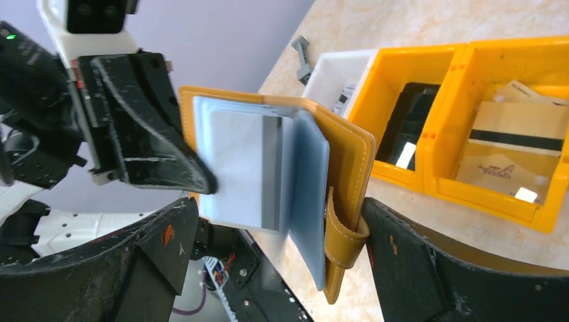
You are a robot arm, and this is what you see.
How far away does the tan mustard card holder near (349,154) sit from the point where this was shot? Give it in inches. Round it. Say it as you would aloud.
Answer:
Five inches.
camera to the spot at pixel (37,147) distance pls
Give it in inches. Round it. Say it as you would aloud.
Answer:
Eleven inches.
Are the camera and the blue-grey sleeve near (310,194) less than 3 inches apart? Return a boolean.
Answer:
False
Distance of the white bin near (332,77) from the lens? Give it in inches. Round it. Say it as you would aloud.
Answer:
Twenty-one inches.
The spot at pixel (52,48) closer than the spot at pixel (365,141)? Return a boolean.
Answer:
False
